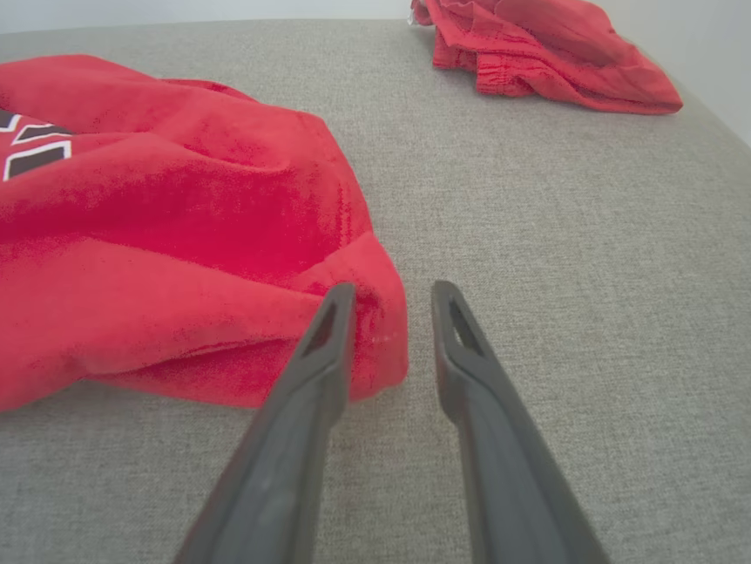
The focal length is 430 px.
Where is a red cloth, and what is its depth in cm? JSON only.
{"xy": [524, 35], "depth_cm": 26.4}
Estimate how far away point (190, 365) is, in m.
0.145
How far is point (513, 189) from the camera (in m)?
0.227
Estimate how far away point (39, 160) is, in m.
0.181
